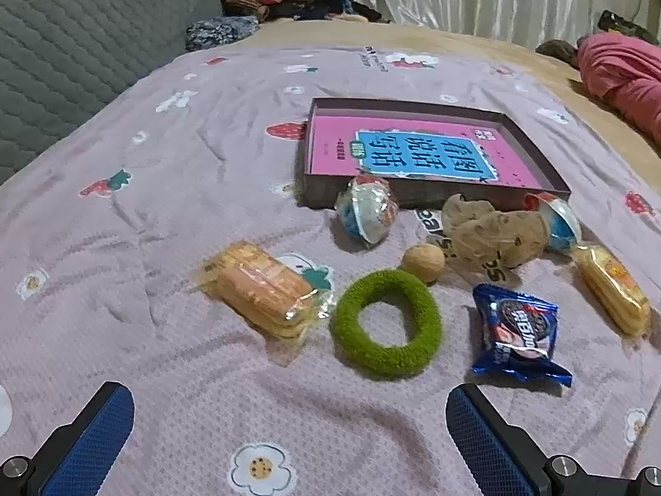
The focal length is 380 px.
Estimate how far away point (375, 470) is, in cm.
17.5
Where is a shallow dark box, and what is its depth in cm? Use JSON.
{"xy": [426, 198], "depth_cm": 35.6}
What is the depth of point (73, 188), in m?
0.390
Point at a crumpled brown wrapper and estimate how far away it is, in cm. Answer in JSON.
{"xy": [493, 231], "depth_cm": 25.5}
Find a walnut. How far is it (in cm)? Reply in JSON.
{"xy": [423, 261], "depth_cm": 27.2}
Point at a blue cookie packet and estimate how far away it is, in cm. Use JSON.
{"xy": [520, 337], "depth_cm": 20.4}
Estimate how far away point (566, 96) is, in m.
0.700
